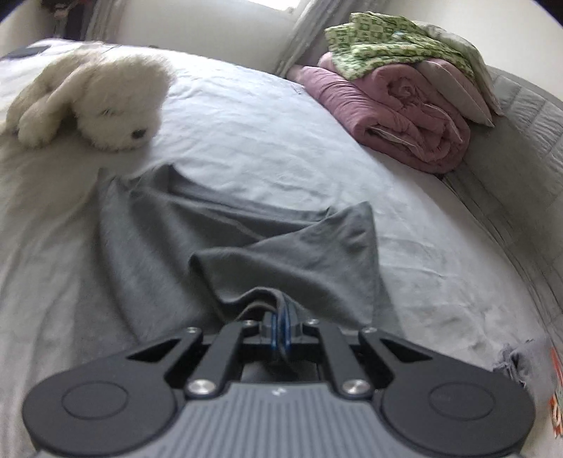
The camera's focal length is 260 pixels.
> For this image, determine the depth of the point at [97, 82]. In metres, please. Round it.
0.19 m
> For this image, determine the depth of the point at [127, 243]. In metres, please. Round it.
0.17 m
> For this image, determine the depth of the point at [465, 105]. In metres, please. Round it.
0.63 m
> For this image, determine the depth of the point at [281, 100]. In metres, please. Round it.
0.70 m
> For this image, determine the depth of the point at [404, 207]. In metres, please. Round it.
0.47 m
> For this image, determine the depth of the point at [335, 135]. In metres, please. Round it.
0.63 m
